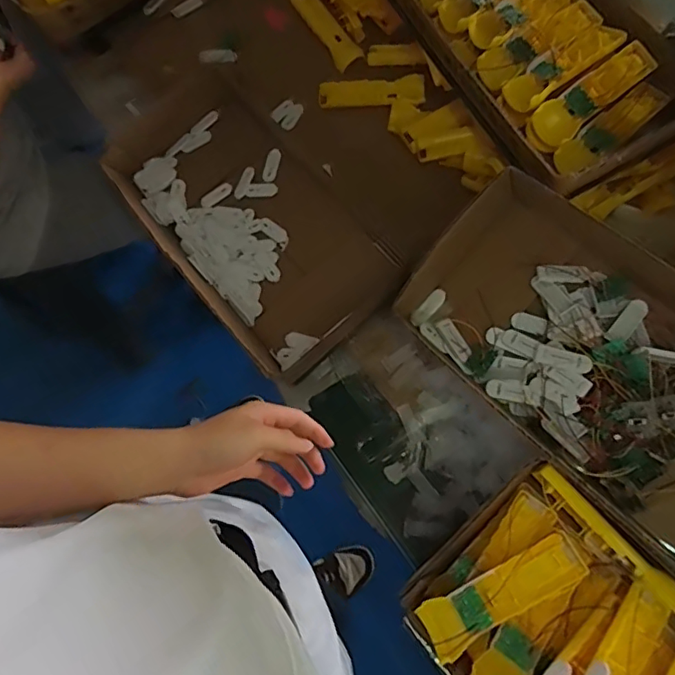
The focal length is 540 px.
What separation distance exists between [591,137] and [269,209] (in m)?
0.429

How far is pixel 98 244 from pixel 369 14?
65.4 cm

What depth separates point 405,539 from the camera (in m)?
0.651

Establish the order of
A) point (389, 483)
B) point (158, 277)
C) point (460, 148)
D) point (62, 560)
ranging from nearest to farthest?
point (62, 560), point (389, 483), point (460, 148), point (158, 277)

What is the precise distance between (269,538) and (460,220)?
0.373 meters

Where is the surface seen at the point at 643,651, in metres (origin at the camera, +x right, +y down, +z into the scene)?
(0.269, 0.274, 0.487)

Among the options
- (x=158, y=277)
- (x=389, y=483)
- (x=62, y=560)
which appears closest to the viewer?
(x=62, y=560)

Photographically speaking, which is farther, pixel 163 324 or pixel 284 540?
pixel 163 324

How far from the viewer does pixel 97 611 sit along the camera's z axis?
0.289 metres

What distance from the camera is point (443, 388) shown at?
66.5 cm

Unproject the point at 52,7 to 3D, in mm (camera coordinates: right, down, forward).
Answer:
(-431, -500, 812)

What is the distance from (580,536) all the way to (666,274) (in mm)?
278

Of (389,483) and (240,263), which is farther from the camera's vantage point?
(240,263)

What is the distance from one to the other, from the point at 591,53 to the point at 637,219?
216mm

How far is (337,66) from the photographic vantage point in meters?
0.840

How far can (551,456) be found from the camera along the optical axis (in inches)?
21.03

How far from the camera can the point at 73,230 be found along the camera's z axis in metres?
1.059

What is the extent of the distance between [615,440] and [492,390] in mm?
131

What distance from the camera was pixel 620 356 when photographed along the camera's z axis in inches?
21.80

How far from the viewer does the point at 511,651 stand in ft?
1.743

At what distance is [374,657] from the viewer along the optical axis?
1.231 m

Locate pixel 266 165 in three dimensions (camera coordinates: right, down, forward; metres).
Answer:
(-0.102, -0.249, 0.775)
